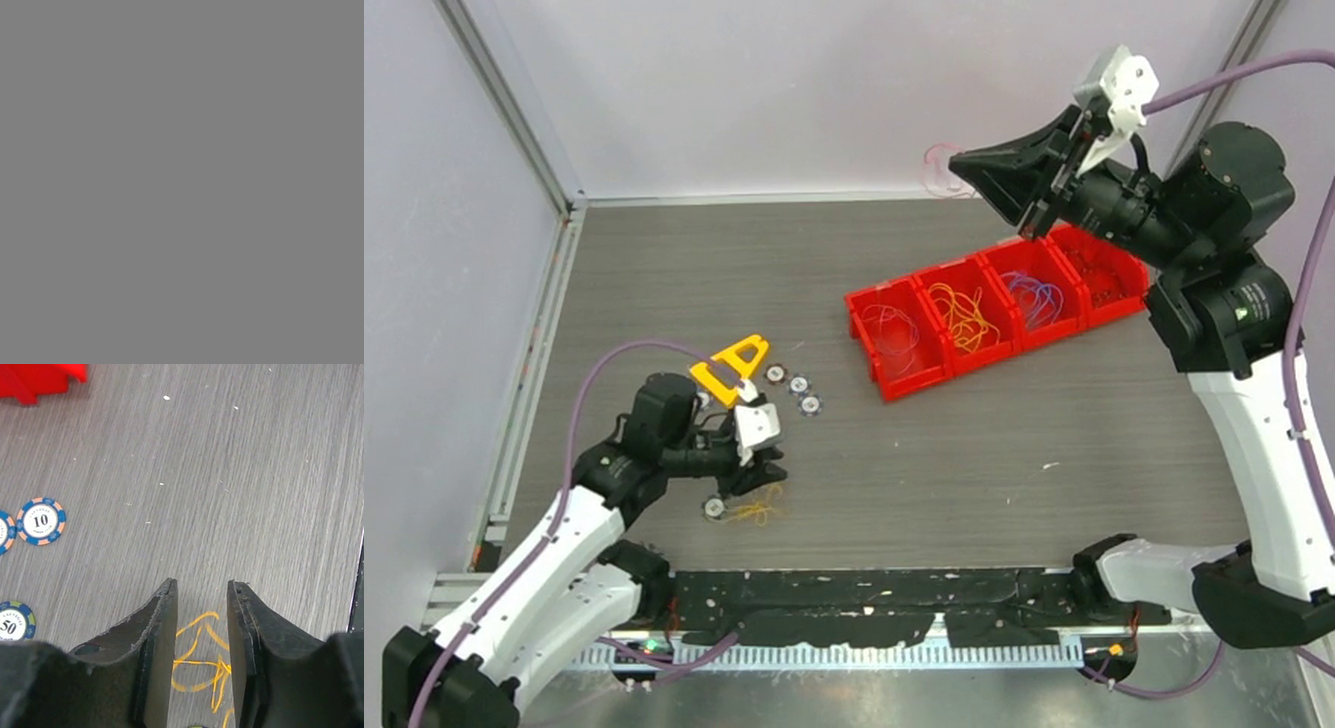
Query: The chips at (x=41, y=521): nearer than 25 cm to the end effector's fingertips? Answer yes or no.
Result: Yes
